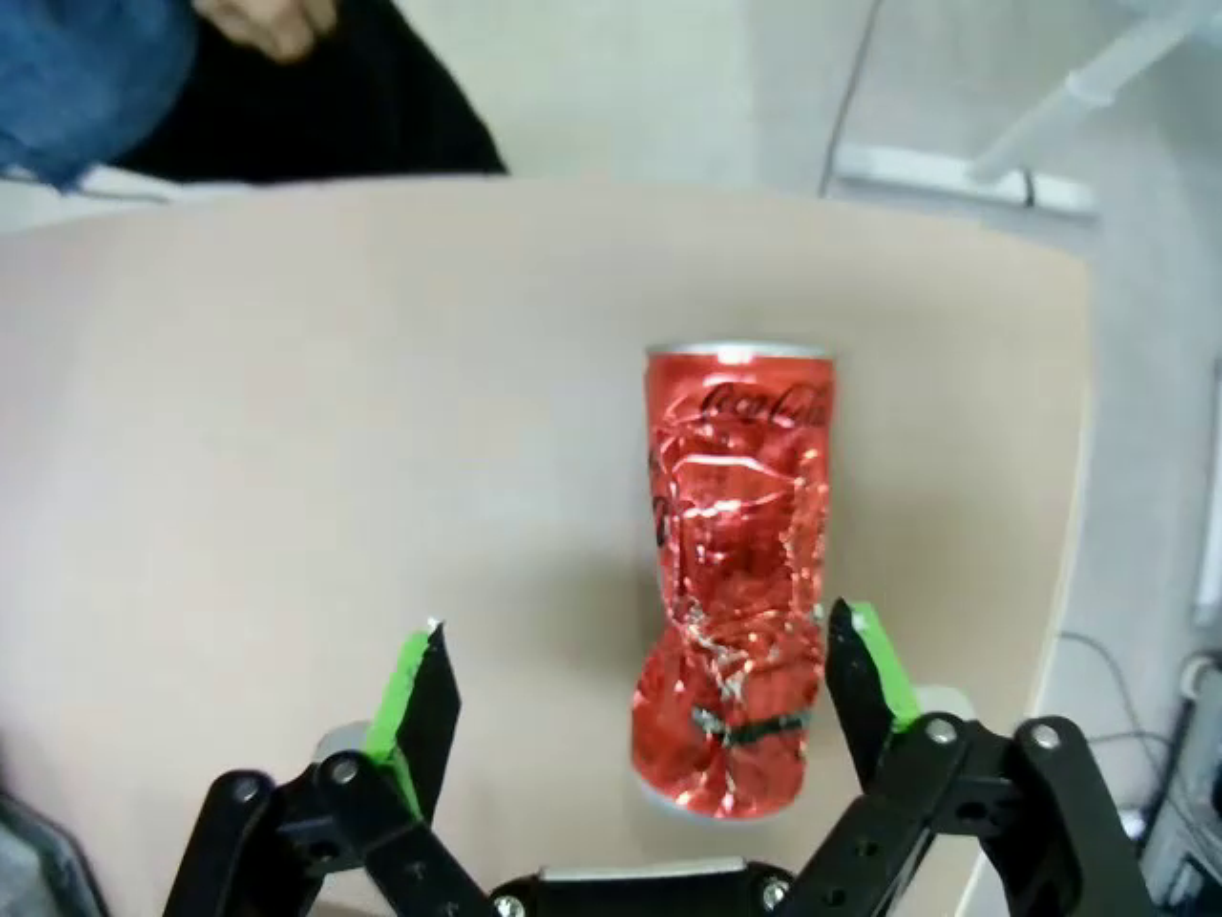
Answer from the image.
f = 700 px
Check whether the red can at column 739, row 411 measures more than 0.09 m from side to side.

No

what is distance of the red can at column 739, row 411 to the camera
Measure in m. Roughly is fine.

About 0.16 m

